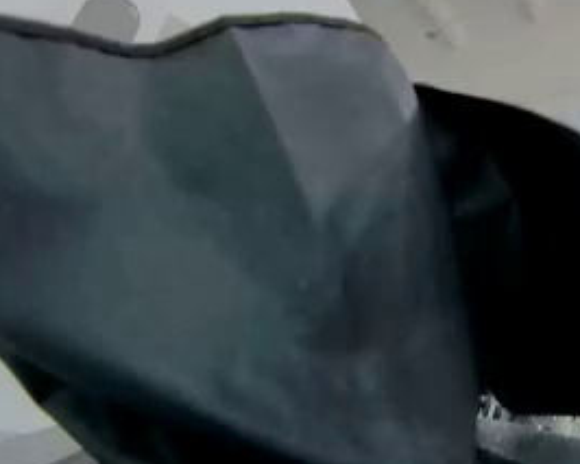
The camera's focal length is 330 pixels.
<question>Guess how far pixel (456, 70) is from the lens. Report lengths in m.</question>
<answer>5.50 metres</answer>
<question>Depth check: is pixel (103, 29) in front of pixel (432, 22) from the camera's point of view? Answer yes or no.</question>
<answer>yes</answer>
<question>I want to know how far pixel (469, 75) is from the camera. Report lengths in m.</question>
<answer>5.40 metres</answer>
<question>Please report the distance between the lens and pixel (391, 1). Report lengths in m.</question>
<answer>4.80 metres</answer>
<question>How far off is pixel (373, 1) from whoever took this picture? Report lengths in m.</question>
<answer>4.69 metres</answer>
